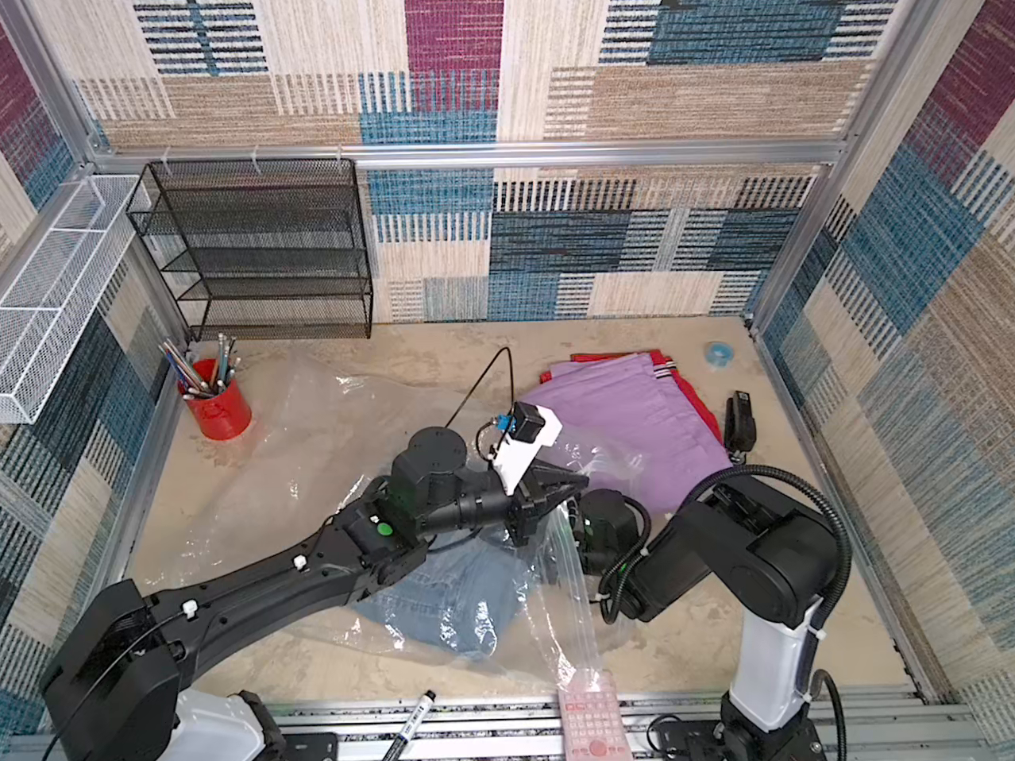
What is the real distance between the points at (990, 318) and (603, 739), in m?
0.699
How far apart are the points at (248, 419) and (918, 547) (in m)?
1.069
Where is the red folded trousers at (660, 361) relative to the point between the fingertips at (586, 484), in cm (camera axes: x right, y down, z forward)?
23.2, -15.5, 42.2
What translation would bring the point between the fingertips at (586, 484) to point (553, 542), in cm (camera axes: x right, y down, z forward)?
-3.3, 7.0, 1.9
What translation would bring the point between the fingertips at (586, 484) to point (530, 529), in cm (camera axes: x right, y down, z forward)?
-7.1, 3.8, -5.6
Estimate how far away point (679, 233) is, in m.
1.113
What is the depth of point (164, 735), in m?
0.431
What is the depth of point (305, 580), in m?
0.516
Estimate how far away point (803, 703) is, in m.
0.656
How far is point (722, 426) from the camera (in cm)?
106.9
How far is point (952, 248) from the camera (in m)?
0.782
